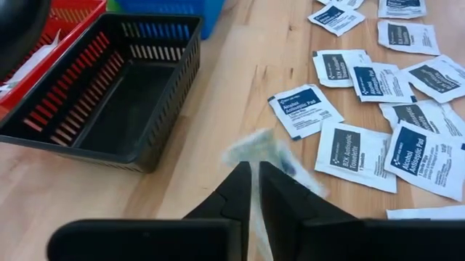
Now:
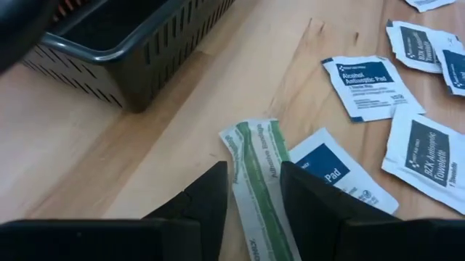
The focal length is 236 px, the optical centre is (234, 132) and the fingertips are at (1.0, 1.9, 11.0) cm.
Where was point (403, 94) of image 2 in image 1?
[328, 110]
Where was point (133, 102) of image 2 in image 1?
[147, 167]
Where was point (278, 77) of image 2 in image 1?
[239, 120]
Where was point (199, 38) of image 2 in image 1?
[180, 107]
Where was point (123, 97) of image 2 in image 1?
[141, 168]
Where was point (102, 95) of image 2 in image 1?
[127, 168]
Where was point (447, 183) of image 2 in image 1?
[358, 169]
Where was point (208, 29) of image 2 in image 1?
[184, 98]
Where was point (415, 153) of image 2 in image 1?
[337, 153]
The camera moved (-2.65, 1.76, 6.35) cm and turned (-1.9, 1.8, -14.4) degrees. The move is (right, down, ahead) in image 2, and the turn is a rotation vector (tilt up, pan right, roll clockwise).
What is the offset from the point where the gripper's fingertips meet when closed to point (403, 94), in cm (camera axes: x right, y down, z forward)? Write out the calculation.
In image 1: (328, 110)
Lens distortion: small
Without the rotation = (328, 110) rotated by (1.9, -1.8, 14.4) degrees = (323, 125)
Shift in x = 323 - 403 = -80 px
Pixels from centre = 323 - 234 = 89 px
Depth = (focal length · move right - pixels from centre · move ahead) / shift = (236 · (-2.65) - 89 · 6.35) / (-80) = (-625.4 - 565.15) / (-80) = -1190.55 / (-80) = 14.9 cm
Right of the camera = (x - centre x) · depth / focal length = (403 - 234) · 14.9 / 236 = 10.7 cm
Down from the camera = (y - centre y) · depth / focal length = (94 - 132) · 14.9 / 236 = -2.4 cm
From the fingertips = (right, down, depth) - fingertips = (10.7, -2.4, 14.9) - (1.0, 1.9, 11.0) = (9.7, -4.3, 3.9) cm
Between the fingers? no
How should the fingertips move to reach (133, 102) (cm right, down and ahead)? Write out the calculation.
In image 1: (147, 167)
Lens distortion: small
Without the rotation = (147, 167) rotated by (1.9, -1.8, 14.4) degrees = (134, 136)
Shift in y = 136 - 102 = 34 px
Pixels from centre = 136 - 132 = 4 px
Depth = (focal length · move down - pixels from centre · move ahead) / shift = (236 · 1.76 - 4 · 6.35) / 34 = (415.36 - 25.4) / 34 = 389.96 / 34 = 11.5 cm
Right of the camera = (x - centre x) · depth / focal length = (133 - 234) · 11.5 / 236 = -4.9 cm
Down from the camera = (y - centre y) · depth / focal length = (102 - 132) · 11.5 / 236 = -1.5 cm
From the fingertips = (right, down, depth) - fingertips = (-4.9, -1.5, 11.5) - (1.0, 1.9, 11.0) = (-5.9, -3.4, 0.5) cm
Between the fingers? no
